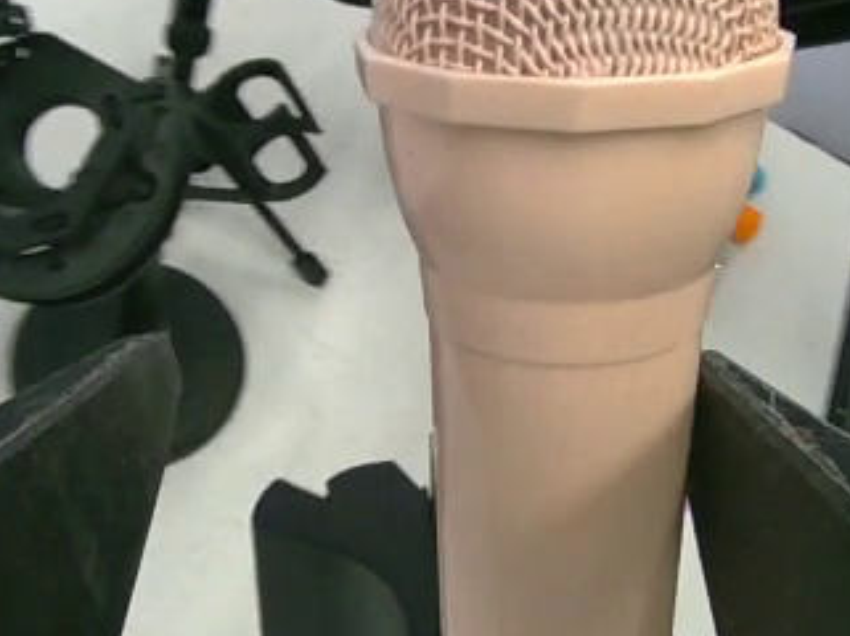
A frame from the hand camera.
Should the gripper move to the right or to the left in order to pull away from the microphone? left
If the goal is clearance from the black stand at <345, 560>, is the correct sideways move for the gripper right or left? right
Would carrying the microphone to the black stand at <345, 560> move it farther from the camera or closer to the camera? farther
